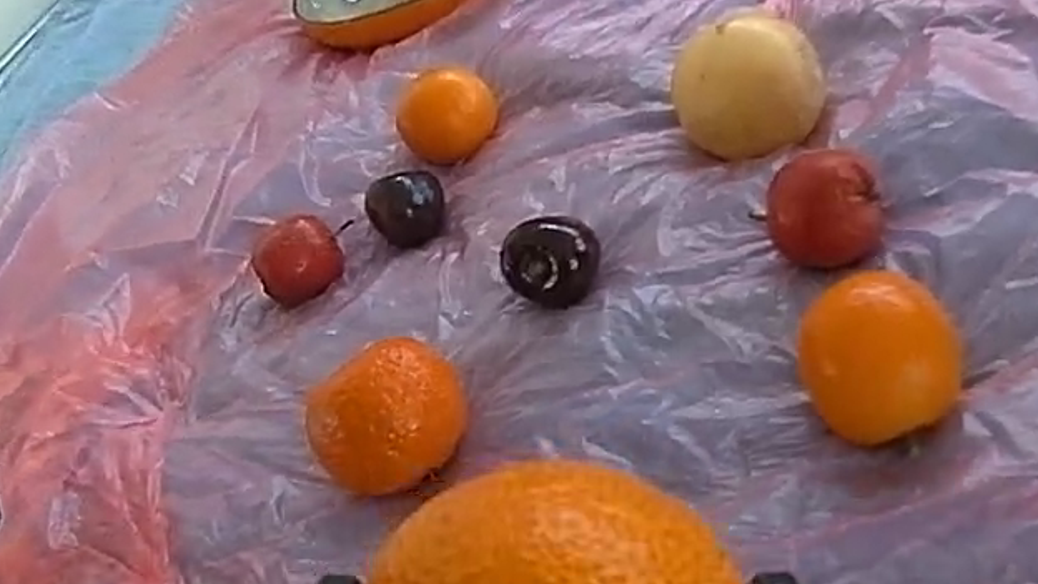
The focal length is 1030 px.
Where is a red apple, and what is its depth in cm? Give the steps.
Location: (827, 220)
Edge pixels: (766, 208), (882, 208)
Size in pixels = 882 - 766 = 116 px
Real size ≈ 3.3 cm
Distance = focal length * real size / size in pixels = 1030 * 3.3 / 116 = 29.3 cm
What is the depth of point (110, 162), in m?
0.493
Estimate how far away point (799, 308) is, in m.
0.273
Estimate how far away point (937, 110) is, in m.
0.284
